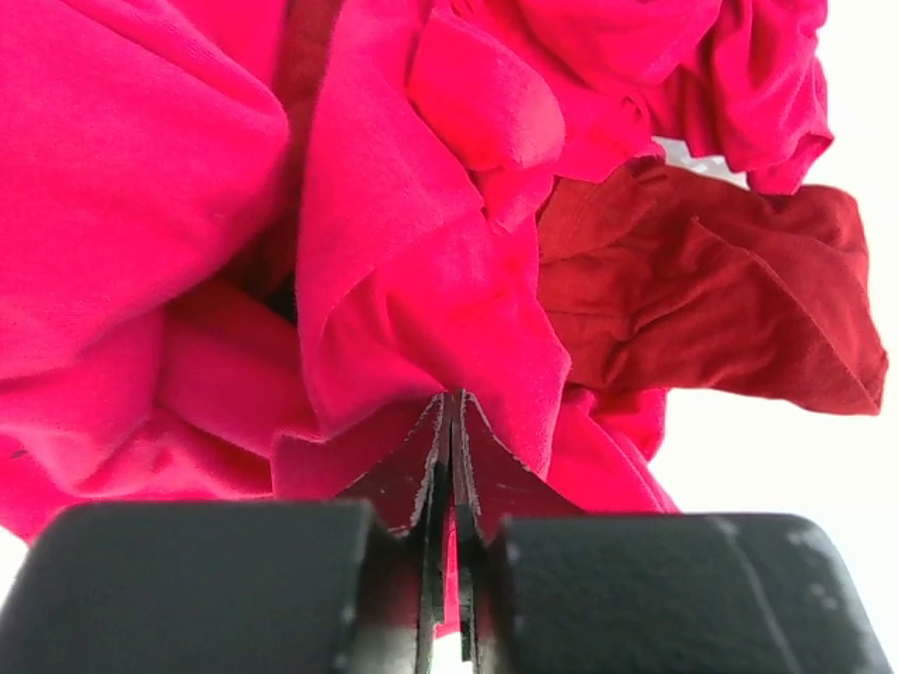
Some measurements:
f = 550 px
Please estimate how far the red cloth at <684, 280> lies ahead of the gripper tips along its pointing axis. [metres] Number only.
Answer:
0.126
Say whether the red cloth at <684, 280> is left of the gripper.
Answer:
No.
